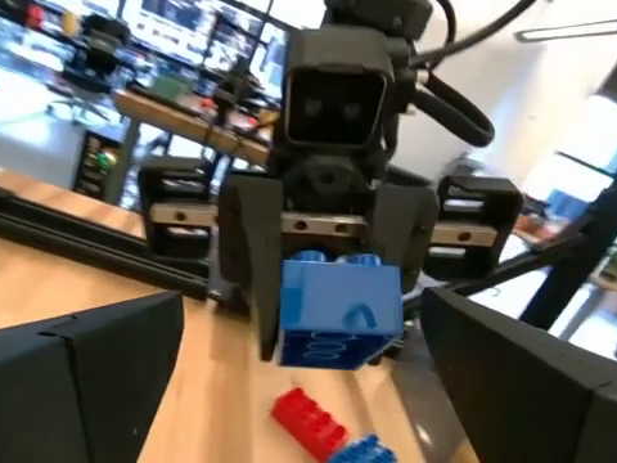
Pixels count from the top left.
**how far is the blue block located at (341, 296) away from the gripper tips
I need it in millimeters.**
The fingertips are 22 millimeters from the blue block located at (341, 296).

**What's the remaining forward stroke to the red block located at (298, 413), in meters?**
Estimated 0.190 meters.

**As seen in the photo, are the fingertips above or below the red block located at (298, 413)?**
The fingertips appear above the red block located at (298, 413) in the photo.

